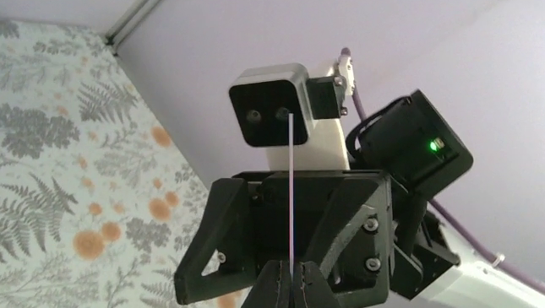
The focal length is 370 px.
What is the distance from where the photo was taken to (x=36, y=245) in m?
0.45

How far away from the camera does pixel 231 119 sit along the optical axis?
2.571 ft

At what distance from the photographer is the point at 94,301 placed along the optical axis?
0.46m

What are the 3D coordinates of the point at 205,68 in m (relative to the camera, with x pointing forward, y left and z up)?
(0.781, 0.141, 0.182)

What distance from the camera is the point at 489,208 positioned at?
2.144 feet

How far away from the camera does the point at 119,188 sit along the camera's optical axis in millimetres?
593

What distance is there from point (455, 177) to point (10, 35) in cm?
67.6

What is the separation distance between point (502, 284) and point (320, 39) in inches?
20.29

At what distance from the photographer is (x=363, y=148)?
27.1 cm

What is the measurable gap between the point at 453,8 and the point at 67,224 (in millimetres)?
685

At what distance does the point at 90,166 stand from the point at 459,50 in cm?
63.8

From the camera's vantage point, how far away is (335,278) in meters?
0.19

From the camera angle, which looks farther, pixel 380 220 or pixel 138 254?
pixel 138 254

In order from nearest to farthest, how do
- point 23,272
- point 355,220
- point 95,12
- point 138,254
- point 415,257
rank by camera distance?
1. point 355,220
2. point 415,257
3. point 23,272
4. point 138,254
5. point 95,12

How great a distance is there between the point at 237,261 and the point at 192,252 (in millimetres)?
41

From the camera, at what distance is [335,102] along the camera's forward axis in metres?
0.20

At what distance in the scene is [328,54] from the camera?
692 mm

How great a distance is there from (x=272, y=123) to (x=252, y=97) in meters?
0.02

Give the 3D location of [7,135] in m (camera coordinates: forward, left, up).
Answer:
(0.494, 0.352, 0.025)

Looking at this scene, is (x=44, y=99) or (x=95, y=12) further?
(x=95, y=12)

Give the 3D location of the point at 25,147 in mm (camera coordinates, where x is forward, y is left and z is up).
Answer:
(505, 335, 9)

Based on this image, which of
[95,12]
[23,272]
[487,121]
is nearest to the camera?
[23,272]
